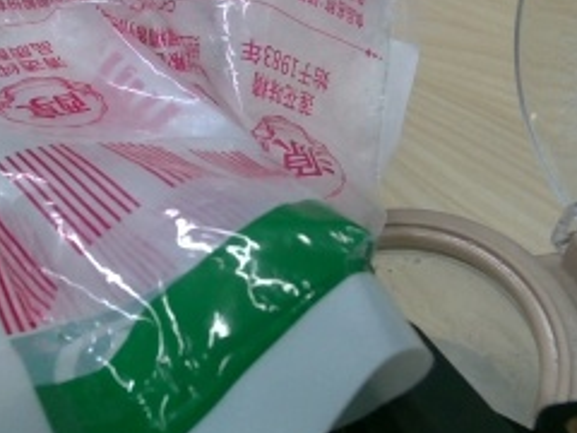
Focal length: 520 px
camera range to point [566, 176]:
12.0 cm
Euclidean point [566, 176]–point [539, 97]:
1.8 cm
closer to viewer point [520, 210] vs point [436, 275]:
point [436, 275]
depth to point [472, 143]:
27.5 cm
which farther point [527, 270] or point [496, 176]:
point [496, 176]
estimated depth of point [539, 97]:
12.0 cm
